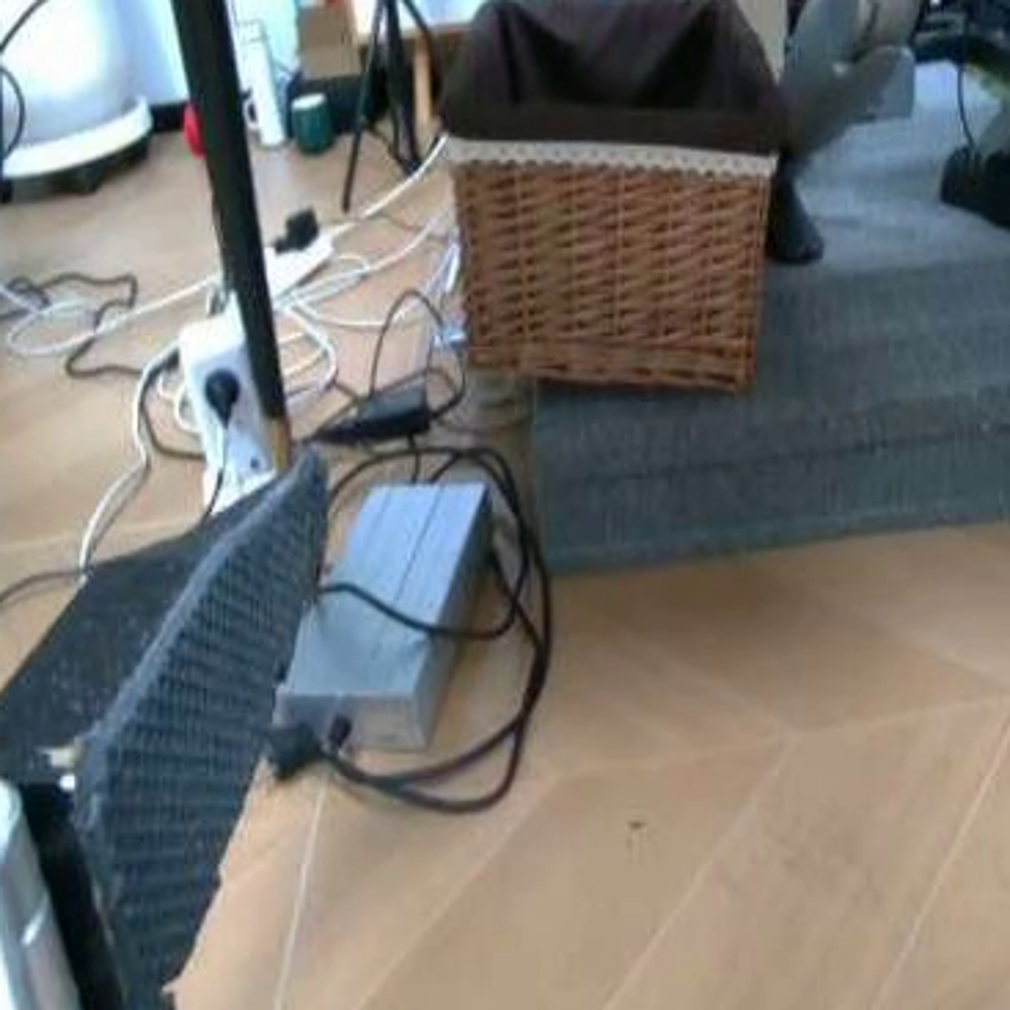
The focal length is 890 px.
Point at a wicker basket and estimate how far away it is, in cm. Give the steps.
Location: (615, 260)
Edge pixels: (470, 255), (761, 274)
Size in the image = sqrt((761 - 470)^2 + (274 - 255)^2) = 292 px
Physical size: about 28.3 cm
Depth = focal length * physical size / size in the image = 890 * 28.3 / 292 = 86.3 cm
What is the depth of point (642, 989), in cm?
60.5
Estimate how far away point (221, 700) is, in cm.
9.1
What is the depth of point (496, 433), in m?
1.13
